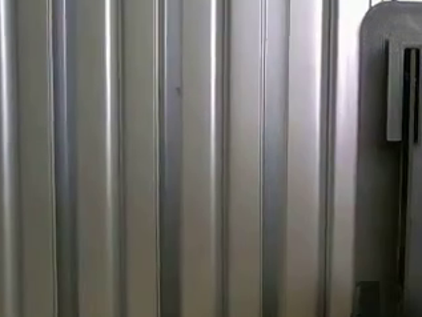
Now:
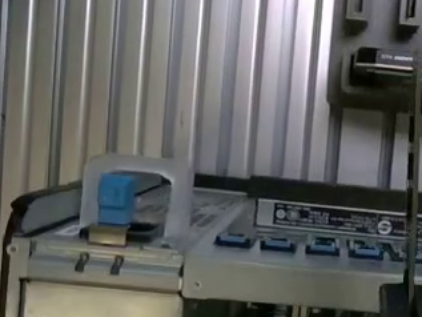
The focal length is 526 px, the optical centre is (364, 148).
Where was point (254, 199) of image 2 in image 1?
out of view
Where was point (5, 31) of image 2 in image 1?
out of view
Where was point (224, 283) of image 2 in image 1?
out of view
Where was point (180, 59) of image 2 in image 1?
out of view
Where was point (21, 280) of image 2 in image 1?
out of view
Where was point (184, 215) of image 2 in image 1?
out of view
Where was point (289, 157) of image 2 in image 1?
out of view
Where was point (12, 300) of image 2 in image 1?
out of view
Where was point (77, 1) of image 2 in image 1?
out of view
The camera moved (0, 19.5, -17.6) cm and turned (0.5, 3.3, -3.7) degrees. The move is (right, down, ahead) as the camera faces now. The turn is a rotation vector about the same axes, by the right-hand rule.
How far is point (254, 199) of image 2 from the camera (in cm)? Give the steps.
Same point in image 1: out of view, so can't triangulate
Depth ≈ 36.5 cm
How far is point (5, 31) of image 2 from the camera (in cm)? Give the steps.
Same point in image 1: out of view, so can't triangulate
Depth ≈ 36.7 cm
